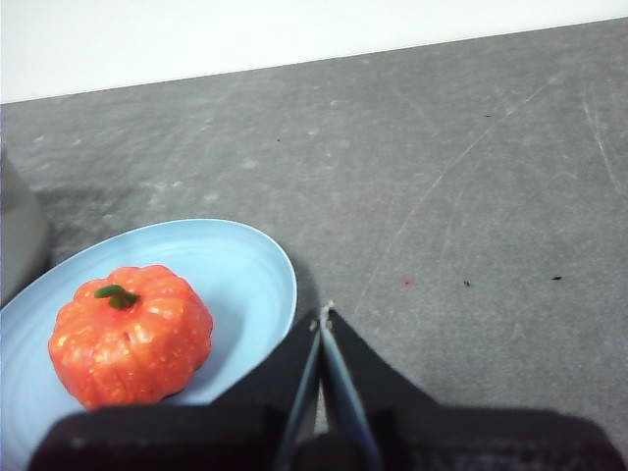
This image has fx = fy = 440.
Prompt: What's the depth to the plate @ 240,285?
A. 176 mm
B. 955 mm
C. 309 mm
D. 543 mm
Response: C

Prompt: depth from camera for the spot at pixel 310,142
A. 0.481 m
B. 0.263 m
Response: A

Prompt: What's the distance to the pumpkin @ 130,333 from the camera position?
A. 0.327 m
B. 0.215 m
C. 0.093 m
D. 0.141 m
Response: B

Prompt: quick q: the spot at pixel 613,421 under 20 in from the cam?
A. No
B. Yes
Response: B

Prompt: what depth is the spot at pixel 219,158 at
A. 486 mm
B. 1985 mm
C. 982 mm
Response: A

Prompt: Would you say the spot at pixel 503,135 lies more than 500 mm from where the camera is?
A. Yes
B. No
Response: B

